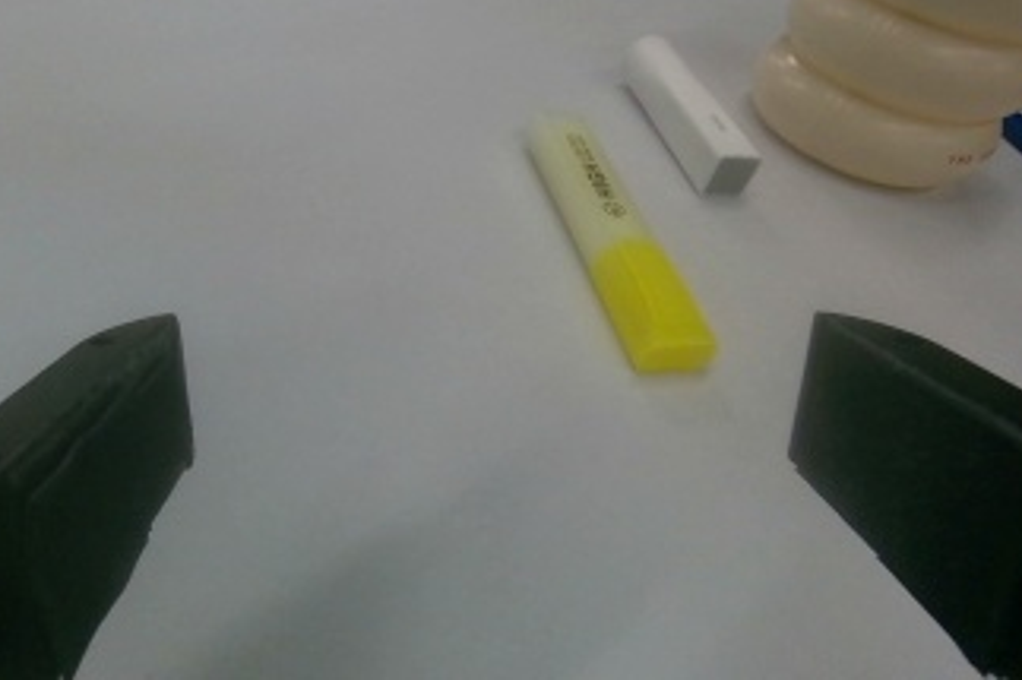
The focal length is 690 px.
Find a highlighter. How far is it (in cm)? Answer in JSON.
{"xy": [621, 238], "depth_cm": 21.3}
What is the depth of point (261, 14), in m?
0.313
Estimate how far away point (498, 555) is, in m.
0.149
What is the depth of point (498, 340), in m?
0.194
